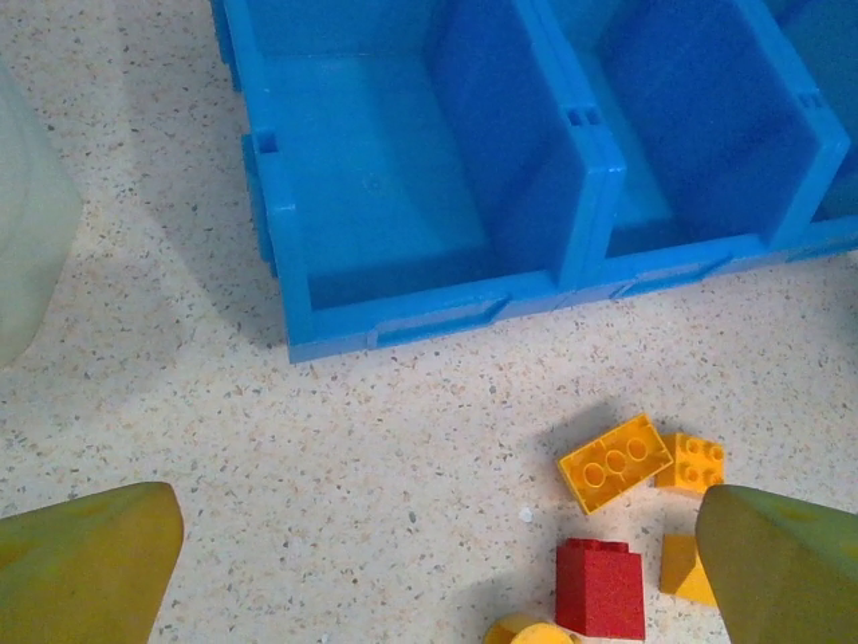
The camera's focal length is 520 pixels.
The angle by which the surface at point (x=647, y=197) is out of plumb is 88 degrees.
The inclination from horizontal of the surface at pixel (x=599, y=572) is 1 degree.
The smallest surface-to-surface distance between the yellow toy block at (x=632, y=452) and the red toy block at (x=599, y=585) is 1.4cm.
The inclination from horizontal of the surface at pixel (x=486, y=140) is 89 degrees.
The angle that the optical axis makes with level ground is 65 degrees.
